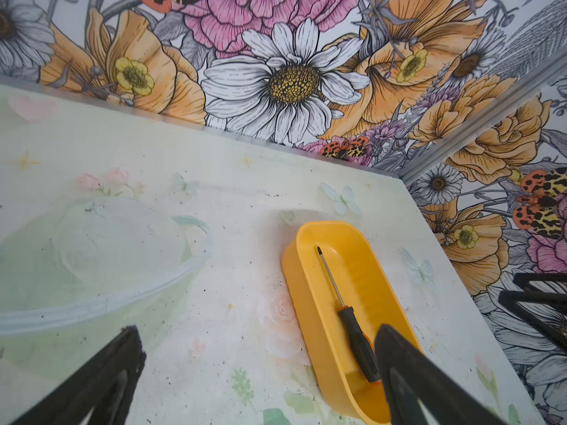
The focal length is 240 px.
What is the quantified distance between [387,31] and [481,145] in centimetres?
47.2

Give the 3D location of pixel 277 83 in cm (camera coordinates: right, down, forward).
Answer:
(-1.4, -23.5, 45.7)

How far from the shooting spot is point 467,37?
499 mm

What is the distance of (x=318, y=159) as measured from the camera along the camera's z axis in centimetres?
64.7

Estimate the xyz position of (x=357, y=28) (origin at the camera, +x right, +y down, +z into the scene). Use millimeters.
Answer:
(125, -300, 421)

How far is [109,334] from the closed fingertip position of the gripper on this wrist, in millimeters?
227

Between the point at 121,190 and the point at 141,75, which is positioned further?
the point at 141,75

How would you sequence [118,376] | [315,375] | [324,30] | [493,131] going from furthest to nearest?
[493,131] > [324,30] > [315,375] > [118,376]

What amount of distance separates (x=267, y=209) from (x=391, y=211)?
397mm

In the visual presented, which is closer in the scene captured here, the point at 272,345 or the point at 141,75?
the point at 272,345

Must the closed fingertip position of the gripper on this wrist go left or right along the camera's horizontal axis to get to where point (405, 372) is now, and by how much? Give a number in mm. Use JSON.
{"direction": "right", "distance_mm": 49}

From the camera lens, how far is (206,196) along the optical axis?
0.381 meters

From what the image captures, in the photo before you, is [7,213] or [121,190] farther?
[121,190]

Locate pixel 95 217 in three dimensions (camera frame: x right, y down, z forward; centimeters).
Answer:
(-23.5, 0.6, 27.5)

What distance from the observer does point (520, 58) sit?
0.586 metres

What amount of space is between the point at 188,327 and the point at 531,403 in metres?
0.721

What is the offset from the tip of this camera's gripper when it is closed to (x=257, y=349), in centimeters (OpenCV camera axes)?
(-2.5, 11.3, 21.1)

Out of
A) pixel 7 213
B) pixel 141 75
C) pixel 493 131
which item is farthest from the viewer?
pixel 493 131

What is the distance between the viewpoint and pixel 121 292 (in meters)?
0.253

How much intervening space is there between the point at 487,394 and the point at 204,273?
0.576m

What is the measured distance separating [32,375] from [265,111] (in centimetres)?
49.1

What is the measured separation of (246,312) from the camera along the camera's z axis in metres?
0.321

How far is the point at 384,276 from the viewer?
0.404 metres

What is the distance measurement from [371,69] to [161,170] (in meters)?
0.446

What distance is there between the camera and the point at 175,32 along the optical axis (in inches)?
13.45

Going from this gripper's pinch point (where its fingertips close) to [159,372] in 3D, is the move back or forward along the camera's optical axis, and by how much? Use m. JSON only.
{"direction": "forward", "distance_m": 0.144}

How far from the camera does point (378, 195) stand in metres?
0.684
